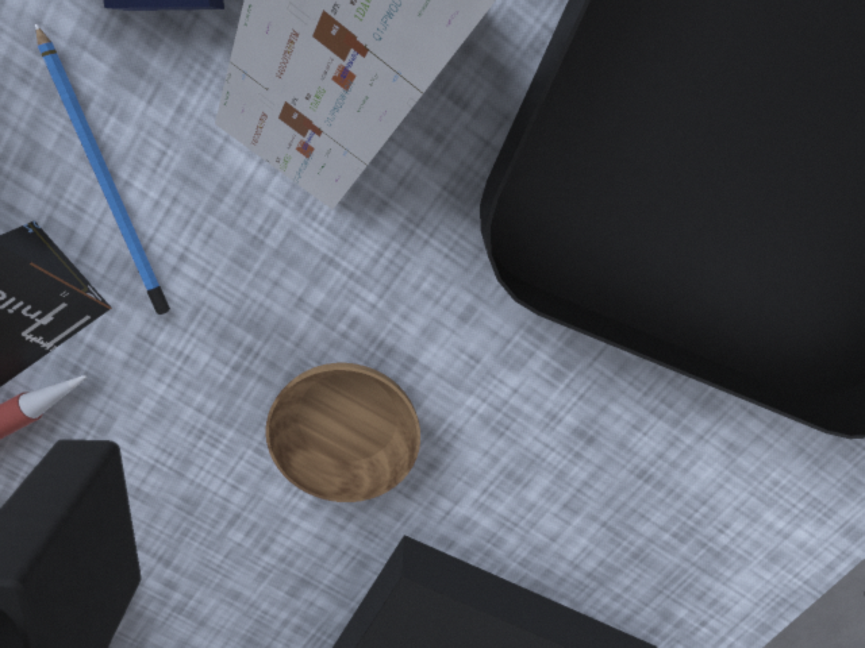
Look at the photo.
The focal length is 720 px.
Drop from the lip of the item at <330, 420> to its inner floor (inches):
0.8
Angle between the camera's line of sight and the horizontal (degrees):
69
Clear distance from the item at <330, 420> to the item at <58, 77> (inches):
2.9
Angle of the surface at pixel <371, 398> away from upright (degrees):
90
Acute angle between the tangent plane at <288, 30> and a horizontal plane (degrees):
52
